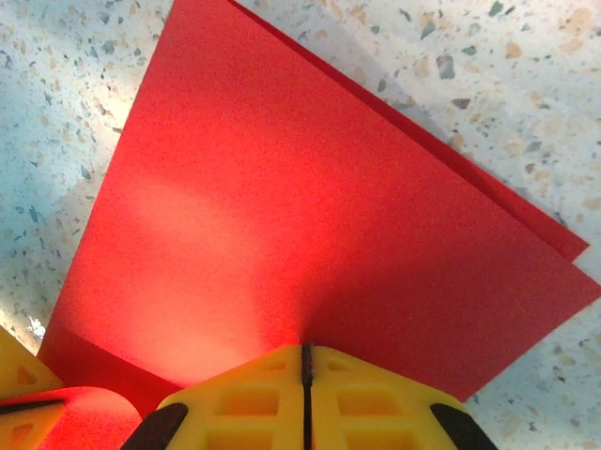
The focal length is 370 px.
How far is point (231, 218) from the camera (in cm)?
9.1
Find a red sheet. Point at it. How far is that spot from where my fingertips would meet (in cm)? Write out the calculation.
Where the fingertips would meet: pixel (307, 365), depth ~ 9.3 cm
Red sheet: pixel (269, 216), depth ~ 8.8 cm
Forward = object depth - fingertip depth = 8.8 - 9.3 = -0.5 cm
Right of the fingertips ~ -0.9 cm
Down from the fingertips ~ -3.8 cm
Straight-line distance = sqrt(forward**2 + right**2 + down**2) = sqrt((-0.5)**2 + (-0.9)**2 + (-3.8)**2) = 3.9 cm
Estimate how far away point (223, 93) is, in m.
0.08
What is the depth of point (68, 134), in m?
0.10
